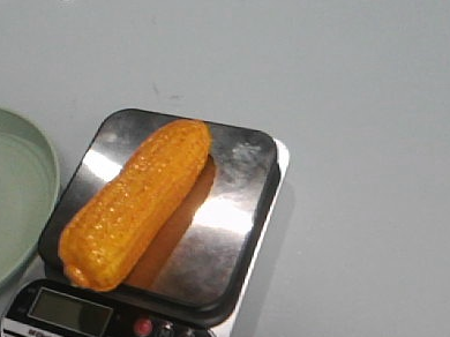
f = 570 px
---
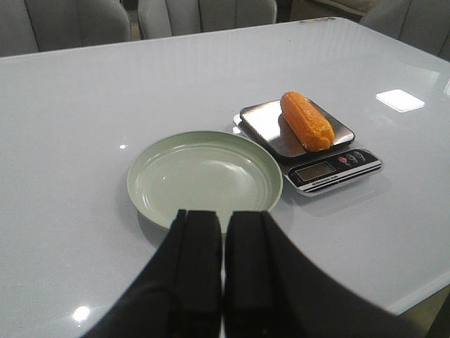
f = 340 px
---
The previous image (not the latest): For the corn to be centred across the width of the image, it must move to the right.
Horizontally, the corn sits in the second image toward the right.
